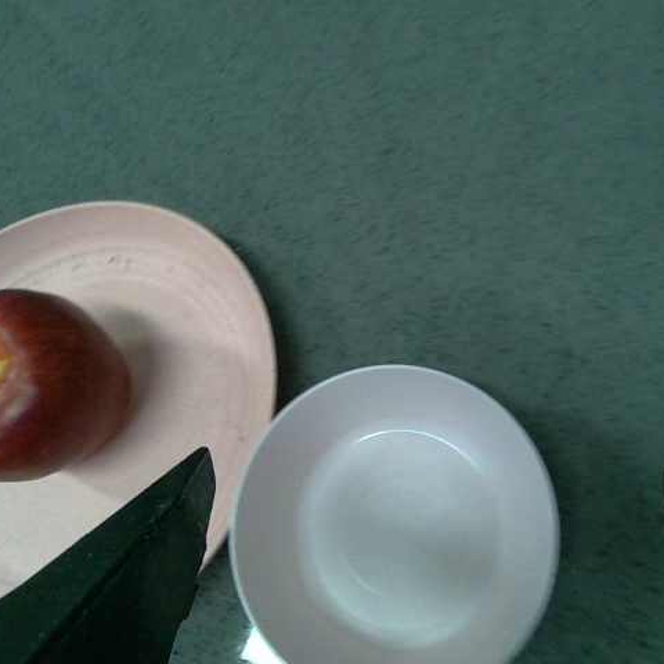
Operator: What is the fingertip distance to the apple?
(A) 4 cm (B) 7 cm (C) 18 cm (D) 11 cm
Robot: C
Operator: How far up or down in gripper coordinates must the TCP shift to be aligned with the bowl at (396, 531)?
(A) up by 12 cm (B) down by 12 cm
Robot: B
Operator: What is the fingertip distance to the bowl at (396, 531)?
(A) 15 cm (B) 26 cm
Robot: A
